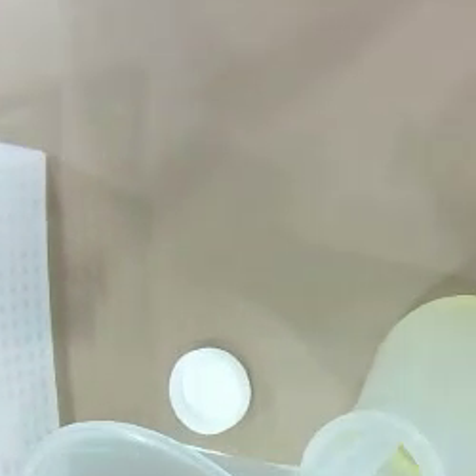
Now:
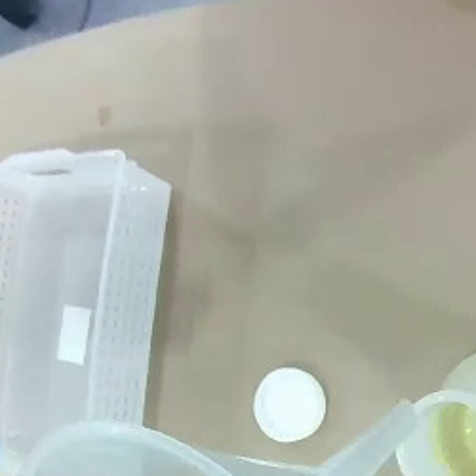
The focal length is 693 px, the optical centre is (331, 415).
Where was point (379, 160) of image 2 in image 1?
[272, 87]
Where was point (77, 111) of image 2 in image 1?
out of view
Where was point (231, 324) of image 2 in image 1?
[133, 304]
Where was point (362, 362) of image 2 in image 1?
[284, 331]
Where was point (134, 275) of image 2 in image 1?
[18, 265]
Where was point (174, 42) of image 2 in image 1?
out of view
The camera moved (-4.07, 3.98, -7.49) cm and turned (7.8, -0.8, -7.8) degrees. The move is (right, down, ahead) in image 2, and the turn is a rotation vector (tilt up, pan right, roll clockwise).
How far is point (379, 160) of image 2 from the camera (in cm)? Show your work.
Match in image 1: (272, 87)
Lens distortion: too large to triangulate
Depth ≈ 46.6 cm
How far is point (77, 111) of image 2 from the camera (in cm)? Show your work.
Match in image 1: out of view, so can't triangulate
Depth ≈ 58.3 cm
